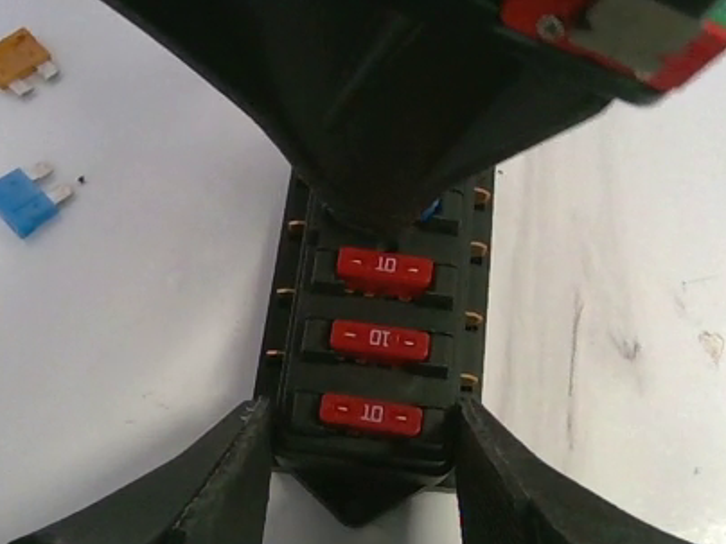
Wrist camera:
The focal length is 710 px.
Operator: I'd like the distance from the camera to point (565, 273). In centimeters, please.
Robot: 19.2 centimeters
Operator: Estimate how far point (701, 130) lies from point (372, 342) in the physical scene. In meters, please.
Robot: 0.144 meters
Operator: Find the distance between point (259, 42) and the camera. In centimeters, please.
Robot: 10.3 centimeters
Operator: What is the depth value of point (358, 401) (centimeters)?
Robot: 13.4 centimeters
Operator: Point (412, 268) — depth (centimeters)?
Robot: 14.6 centimeters
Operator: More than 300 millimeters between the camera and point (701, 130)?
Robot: No
